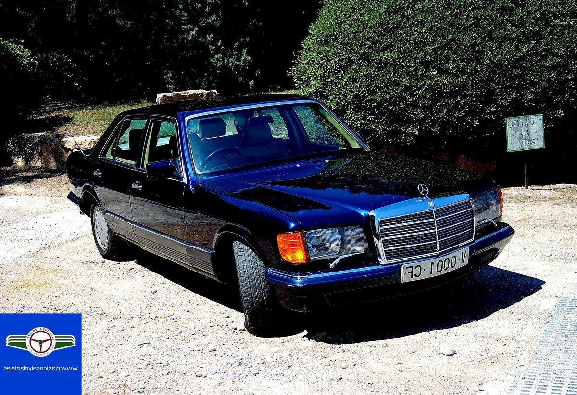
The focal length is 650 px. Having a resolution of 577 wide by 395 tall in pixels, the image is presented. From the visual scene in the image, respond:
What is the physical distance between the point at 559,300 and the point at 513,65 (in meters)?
4.59

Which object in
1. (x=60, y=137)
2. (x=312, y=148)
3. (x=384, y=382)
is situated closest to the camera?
(x=384, y=382)

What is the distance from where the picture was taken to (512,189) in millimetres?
9500

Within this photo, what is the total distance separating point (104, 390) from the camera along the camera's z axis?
13.1 ft

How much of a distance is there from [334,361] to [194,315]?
1.50 meters

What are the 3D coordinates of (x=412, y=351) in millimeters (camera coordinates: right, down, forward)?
(824, 1019, 4293)

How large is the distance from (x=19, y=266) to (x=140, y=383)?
3474 mm

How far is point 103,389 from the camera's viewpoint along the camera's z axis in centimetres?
402

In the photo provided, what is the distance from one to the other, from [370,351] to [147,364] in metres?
1.50

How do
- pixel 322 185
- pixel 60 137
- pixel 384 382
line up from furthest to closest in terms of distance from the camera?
pixel 60 137, pixel 322 185, pixel 384 382

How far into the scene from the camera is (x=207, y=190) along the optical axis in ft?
16.1

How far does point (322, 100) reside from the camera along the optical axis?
9.48m

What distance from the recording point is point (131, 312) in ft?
17.8

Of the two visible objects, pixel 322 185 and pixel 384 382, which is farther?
pixel 322 185

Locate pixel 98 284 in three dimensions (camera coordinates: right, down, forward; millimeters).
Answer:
(-1832, 843, 6254)

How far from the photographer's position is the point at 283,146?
5570 mm

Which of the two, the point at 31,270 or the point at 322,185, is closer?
the point at 322,185

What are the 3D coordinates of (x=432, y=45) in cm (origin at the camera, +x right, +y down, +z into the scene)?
(192, -204, 868)

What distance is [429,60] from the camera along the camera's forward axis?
8.72m

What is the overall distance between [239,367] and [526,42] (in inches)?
257

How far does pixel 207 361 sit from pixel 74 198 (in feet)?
12.9

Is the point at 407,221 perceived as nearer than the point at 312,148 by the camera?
Yes

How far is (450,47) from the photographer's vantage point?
869 centimetres
